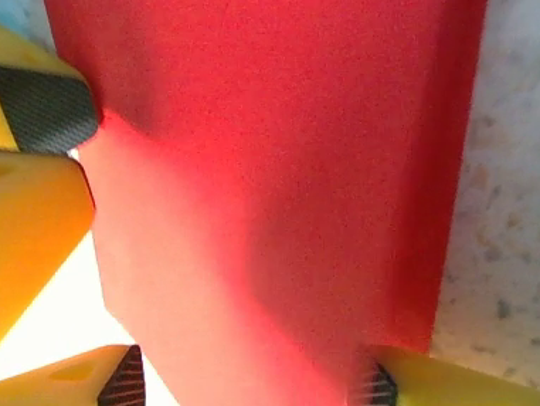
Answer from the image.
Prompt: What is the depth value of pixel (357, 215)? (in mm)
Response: 90

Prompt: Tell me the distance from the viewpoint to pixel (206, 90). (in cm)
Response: 10.0

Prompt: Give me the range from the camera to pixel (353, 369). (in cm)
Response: 10.7

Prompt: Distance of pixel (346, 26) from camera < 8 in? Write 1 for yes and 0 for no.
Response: 1

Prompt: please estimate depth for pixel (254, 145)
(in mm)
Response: 98

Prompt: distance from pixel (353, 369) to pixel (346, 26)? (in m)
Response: 0.063

